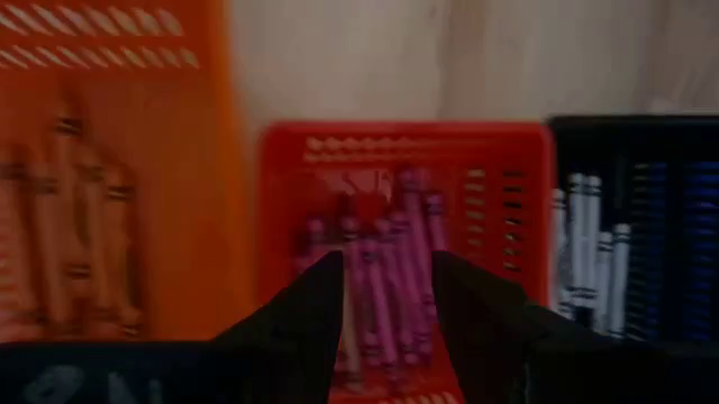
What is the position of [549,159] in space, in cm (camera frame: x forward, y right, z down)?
(14.8, 7.7, -1.9)

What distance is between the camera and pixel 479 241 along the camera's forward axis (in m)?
0.188

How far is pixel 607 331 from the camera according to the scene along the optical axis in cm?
22.2

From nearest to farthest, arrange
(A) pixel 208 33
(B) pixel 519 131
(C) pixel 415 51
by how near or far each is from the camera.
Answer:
(B) pixel 519 131 < (A) pixel 208 33 < (C) pixel 415 51

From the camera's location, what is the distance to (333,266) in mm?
91

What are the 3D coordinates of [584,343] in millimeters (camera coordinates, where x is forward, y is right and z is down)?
(55, 34, 21)

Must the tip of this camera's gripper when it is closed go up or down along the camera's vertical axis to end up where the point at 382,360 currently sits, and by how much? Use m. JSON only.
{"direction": "down", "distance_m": 0.061}

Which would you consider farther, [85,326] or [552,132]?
[552,132]

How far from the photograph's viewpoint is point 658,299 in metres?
0.212

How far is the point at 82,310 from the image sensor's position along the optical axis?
15.8cm

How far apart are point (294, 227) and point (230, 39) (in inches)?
3.62

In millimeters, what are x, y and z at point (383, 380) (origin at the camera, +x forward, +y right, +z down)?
(189, 11, 92)

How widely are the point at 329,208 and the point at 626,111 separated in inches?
7.53

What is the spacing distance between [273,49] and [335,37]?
0.101 ft

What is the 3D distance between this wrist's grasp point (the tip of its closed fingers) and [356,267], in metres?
0.075

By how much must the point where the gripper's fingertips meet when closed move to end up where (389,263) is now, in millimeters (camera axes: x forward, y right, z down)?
(76, 4, 10)

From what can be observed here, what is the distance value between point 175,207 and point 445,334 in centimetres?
13.2

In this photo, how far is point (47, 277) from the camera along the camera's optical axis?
0.154m

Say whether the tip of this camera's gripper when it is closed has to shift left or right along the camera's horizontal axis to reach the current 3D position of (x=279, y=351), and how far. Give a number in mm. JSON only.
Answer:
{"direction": "left", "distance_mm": 21}

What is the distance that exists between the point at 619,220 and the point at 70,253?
0.287 metres

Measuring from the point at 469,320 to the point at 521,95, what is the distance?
165 millimetres

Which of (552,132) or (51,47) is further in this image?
(552,132)

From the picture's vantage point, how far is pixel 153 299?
166 millimetres

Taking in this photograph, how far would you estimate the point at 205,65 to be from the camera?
0.164 meters

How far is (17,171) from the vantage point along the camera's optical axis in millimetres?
149

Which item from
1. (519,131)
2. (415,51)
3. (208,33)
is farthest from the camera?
(415,51)

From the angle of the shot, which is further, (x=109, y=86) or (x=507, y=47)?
(x=507, y=47)
